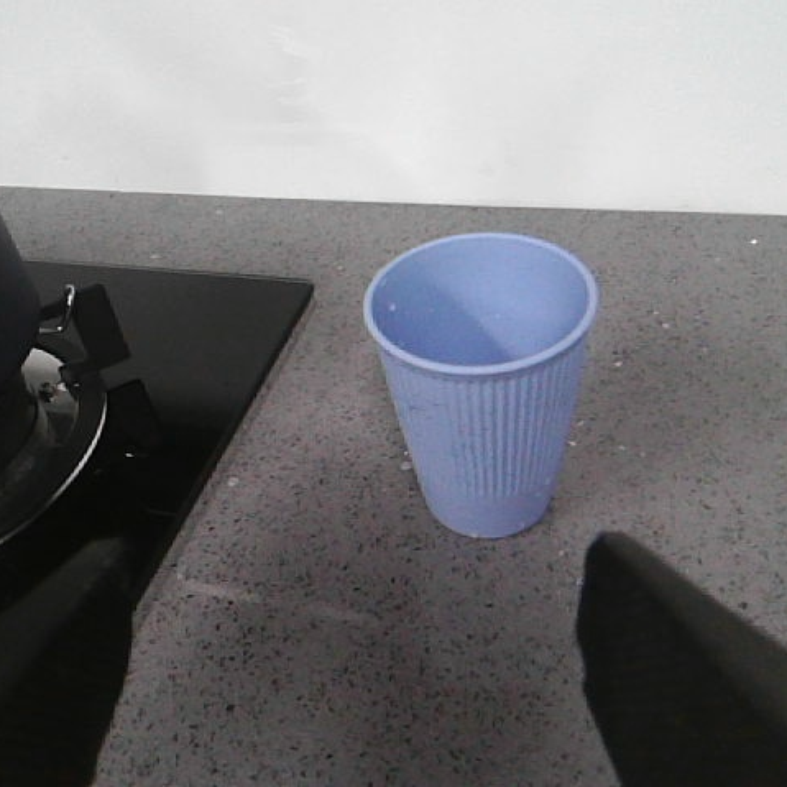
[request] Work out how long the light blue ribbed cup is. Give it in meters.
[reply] 0.116 meters.
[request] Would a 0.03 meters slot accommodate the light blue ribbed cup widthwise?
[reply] No.
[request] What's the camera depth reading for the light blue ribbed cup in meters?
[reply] 0.333 meters.
